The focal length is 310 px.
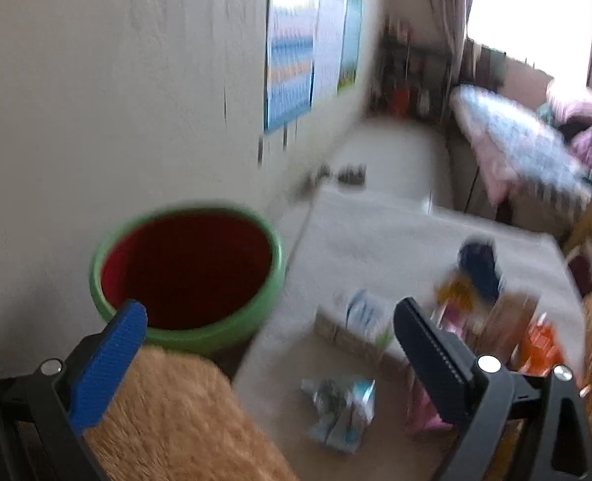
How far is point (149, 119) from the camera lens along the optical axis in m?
0.462

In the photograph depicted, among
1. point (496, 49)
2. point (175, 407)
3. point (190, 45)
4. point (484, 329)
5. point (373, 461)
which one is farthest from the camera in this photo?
point (496, 49)

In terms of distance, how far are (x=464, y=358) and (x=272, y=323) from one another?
26.6cm

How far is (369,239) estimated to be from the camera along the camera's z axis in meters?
0.446

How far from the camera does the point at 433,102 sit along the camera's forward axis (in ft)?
7.637

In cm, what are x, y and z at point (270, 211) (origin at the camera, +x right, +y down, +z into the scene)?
(-9.4, -10.7, 113.0)

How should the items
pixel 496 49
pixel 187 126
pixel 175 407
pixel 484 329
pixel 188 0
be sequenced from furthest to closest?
pixel 496 49 → pixel 187 126 → pixel 188 0 → pixel 484 329 → pixel 175 407

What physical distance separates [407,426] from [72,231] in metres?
0.518

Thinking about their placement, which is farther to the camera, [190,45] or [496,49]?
[496,49]

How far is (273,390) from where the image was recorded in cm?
26.2

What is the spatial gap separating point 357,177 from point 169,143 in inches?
39.77

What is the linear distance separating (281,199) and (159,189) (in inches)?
26.20

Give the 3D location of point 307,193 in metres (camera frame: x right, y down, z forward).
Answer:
(0.053, -0.211, 1.372)

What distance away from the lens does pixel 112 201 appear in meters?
0.453

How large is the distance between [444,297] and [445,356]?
0.290 meters

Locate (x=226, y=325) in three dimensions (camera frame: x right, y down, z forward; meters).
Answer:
(-0.067, 0.084, 0.287)

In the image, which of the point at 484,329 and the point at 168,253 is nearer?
the point at 484,329

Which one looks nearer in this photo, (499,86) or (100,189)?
(100,189)

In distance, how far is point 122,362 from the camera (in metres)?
0.082

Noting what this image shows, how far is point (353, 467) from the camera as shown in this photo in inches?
8.15

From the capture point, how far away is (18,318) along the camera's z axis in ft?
1.034

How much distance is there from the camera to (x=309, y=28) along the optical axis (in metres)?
0.887

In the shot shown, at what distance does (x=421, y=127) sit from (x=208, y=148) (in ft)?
7.410
